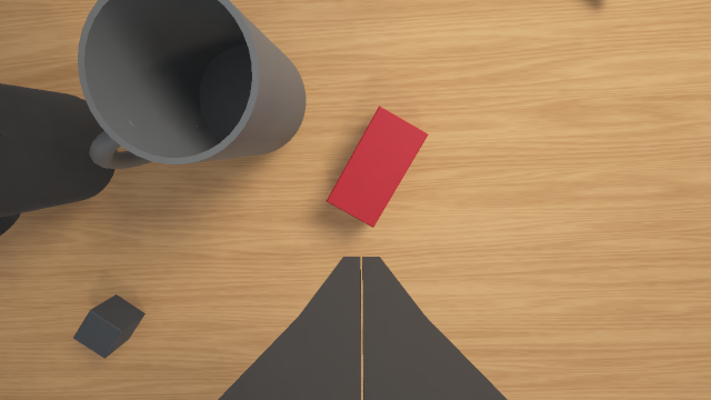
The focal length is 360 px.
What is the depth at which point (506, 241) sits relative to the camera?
0.264 m

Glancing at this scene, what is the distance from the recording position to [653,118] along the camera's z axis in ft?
0.802

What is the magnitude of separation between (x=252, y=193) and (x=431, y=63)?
15.9cm

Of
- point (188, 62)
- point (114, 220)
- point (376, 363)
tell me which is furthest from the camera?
point (114, 220)

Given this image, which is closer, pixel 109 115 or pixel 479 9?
pixel 109 115

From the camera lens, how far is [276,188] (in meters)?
0.266

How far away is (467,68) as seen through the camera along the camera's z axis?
245mm

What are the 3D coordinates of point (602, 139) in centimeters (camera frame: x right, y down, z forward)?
(17.2, -4.2, 24.8)

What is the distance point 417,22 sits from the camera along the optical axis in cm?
24.2

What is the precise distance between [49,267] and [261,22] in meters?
0.255

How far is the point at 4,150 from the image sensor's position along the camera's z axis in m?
0.186

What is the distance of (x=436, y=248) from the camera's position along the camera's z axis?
26.7cm

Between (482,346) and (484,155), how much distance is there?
14.8 centimetres

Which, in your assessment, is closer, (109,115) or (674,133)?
(109,115)

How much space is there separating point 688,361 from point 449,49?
0.972ft

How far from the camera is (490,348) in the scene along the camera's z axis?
0.912ft

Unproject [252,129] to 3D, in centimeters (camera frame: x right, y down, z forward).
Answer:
(-4.8, -3.3, 16.6)
